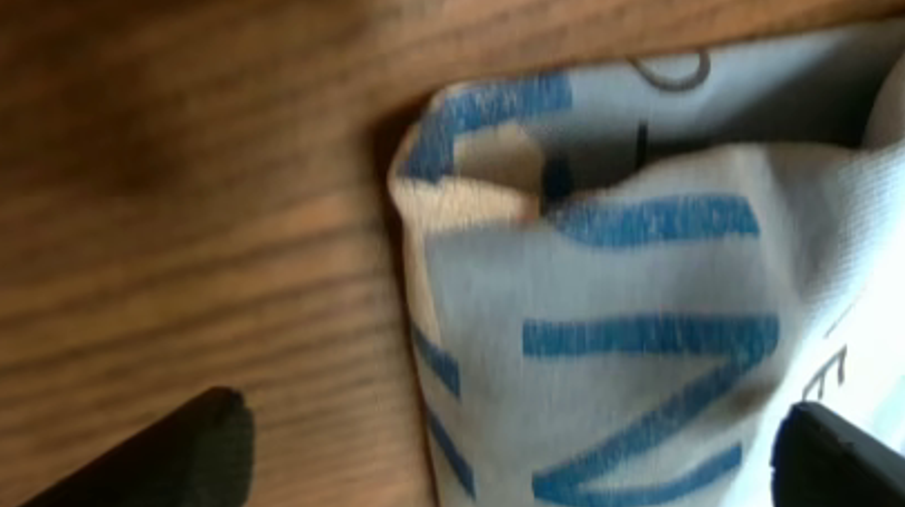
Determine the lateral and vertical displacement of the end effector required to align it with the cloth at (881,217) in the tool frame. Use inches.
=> right by 2in, up by 1in
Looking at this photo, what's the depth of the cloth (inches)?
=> 4in
